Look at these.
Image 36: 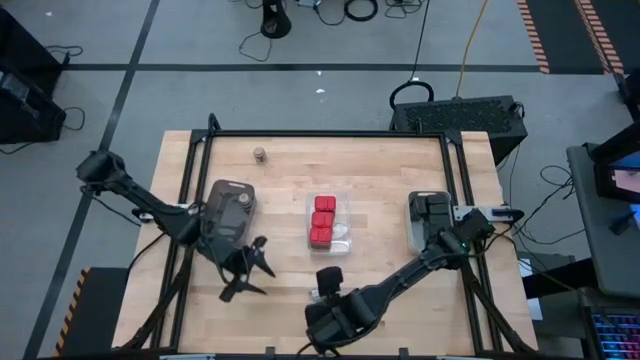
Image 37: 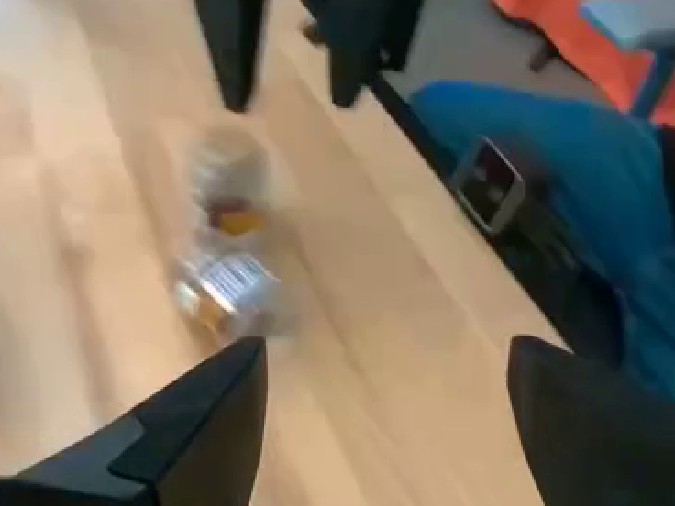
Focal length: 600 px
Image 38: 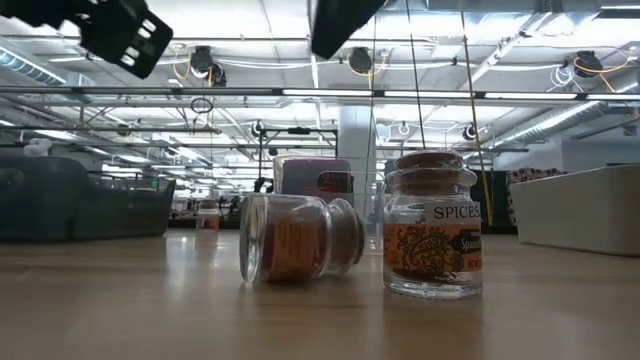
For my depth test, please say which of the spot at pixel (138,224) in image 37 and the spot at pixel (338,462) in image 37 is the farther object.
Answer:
The spot at pixel (138,224) in image 37
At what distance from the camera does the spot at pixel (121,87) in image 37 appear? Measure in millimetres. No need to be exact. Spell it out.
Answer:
Four hundred seven millimetres
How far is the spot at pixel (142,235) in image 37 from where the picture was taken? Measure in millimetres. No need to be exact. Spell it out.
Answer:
Three hundred twenty-three millimetres
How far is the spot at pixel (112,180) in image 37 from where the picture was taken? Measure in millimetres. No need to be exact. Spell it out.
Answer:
Three hundred forty-seven millimetres
